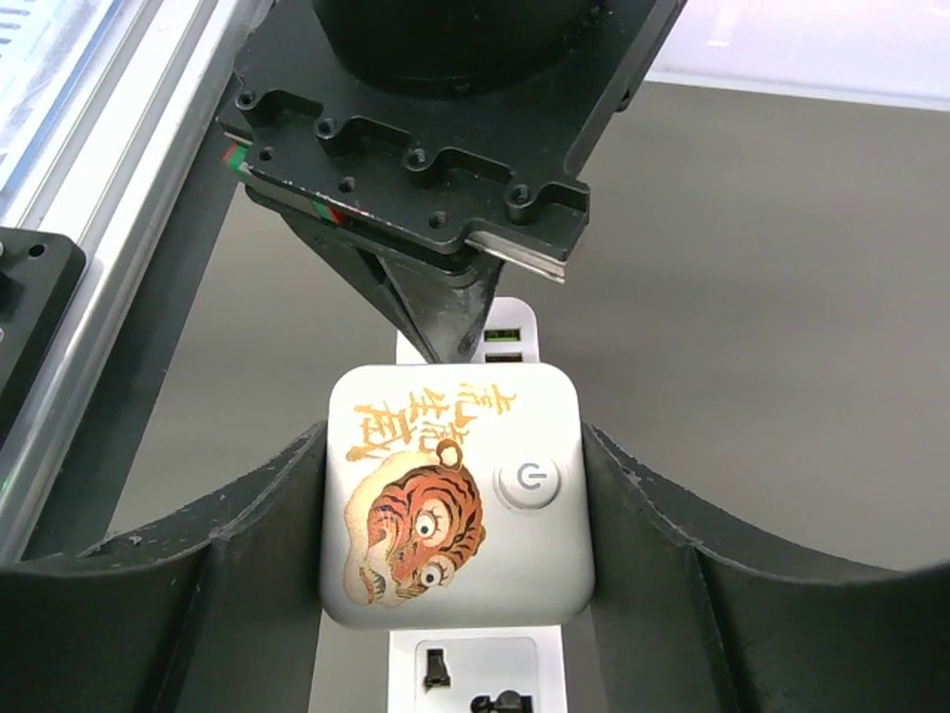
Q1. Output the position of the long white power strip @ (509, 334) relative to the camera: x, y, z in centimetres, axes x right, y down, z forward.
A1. (1.2, -0.9, 20.2)

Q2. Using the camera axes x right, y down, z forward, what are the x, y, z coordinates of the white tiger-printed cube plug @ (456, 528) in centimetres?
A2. (-0.4, 3.4, 11.9)

